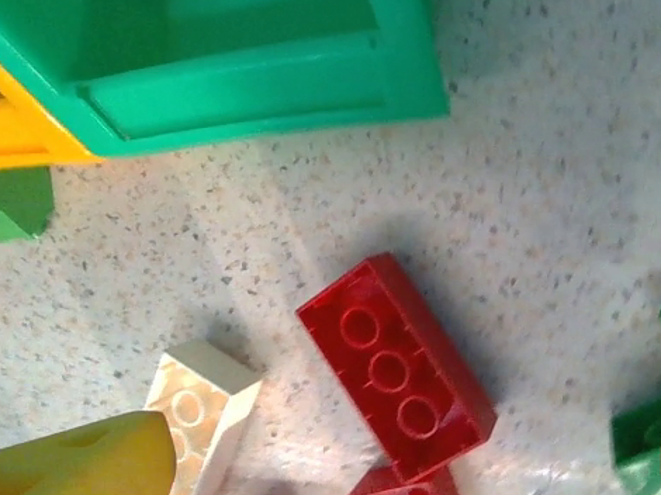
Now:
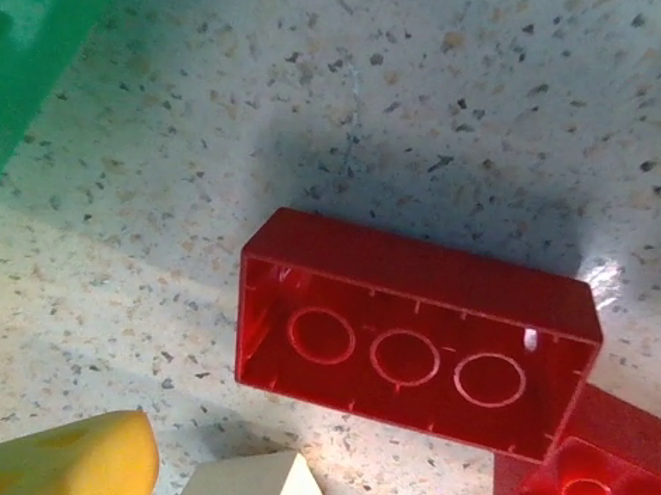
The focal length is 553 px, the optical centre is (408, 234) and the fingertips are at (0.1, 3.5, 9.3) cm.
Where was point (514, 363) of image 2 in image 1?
[436, 418]
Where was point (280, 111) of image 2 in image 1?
[429, 211]
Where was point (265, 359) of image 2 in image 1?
[318, 314]
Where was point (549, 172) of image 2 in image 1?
[524, 345]
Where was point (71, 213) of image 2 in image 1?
[278, 158]
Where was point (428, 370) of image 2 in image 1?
[393, 387]
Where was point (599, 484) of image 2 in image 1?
out of view
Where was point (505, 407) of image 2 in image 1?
[412, 438]
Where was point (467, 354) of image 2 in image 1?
[419, 395]
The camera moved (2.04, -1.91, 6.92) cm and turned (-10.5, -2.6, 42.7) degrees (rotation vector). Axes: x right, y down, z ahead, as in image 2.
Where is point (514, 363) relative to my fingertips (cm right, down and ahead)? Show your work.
In image 1: (436, 418)
Lens distortion: small
Without the rotation = (436, 418) rotated by (10.5, 2.6, -42.7) degrees = (537, 247)
Disparity in y = 247 - 363 = -116 px
Pixels from centre = 247 - 234 = 13 px
Depth = (focal length * move down - pixels from centre * move ahead) / disparity = (553 * (-1.91) - 13 * 6.92) / (-116) = (-1056.23 - 89.96) / (-116) = -1146.19 / (-116) = 9.9 cm
Right of the camera = (x - centre x) * depth / focal length = (514 - 408) * 9.9 / 553 = 1.9 cm
Down from the camera = (y - centre y) * depth / focal length = (363 - 234) * 9.9 / 553 = 2.3 cm
From the fingertips = (right, down, depth) - fingertips = (1.9, 2.3, 9.9) - (0.1, 3.5, 9.3) = (1.8, -1.2, 0.6) cm
Between the fingers? maybe
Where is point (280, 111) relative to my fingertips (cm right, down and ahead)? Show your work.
In image 1: (429, 211)
Lens distortion: small
Without the rotation = (429, 211) rotated by (10.5, 2.6, -42.7) degrees = (394, 99)
Disparity in x = 394 - 280 = 114 px
Pixels from centre = 394 - 408 = -14 px
Depth = (focal length * move right - pixels from centre * move ahead) / disparity = (553 * 2.04 - (-14) * 6.92) / 114 = (1128.12 - (-96.88)) / 114 = 1225 / 114 = 10.7 cm
Right of the camera = (x - centre x) * depth / focal length = (280 - 408) * 10.7 / 553 = -2.5 cm
Down from the camera = (y - centre y) * depth / focal length = (111 - 234) * 10.7 / 553 = -2.4 cm
From the fingertips = (right, down, depth) - fingertips = (-2.5, -2.4, 10.7) - (0.1, 3.5, 9.3) = (-2.6, -5.9, 1.4) cm
Between the fingers? no
